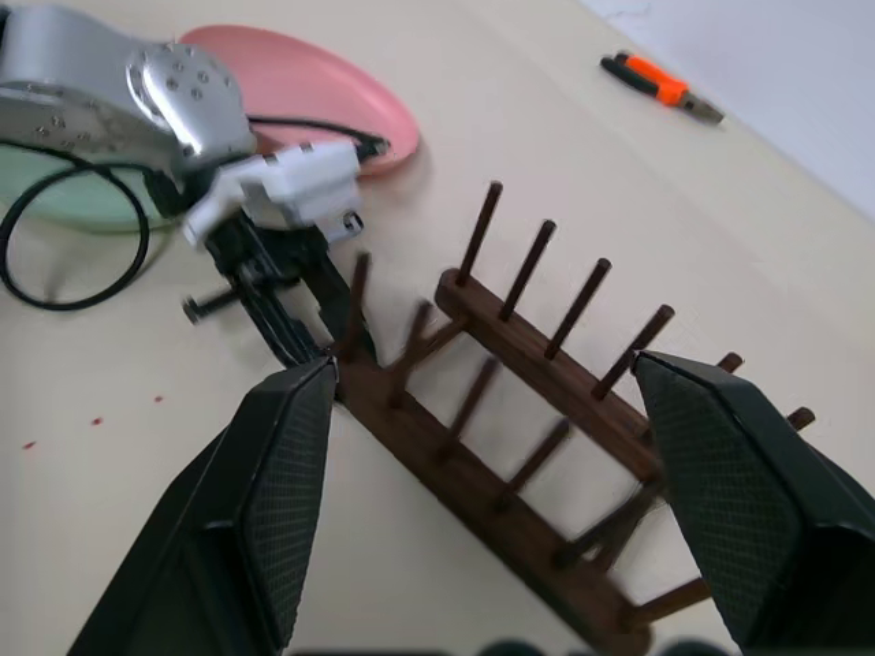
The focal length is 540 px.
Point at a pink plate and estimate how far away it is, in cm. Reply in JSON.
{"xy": [287, 75], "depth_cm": 46.7}
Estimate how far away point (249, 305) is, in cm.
28.2
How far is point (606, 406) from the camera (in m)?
0.32
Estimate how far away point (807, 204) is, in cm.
55.1
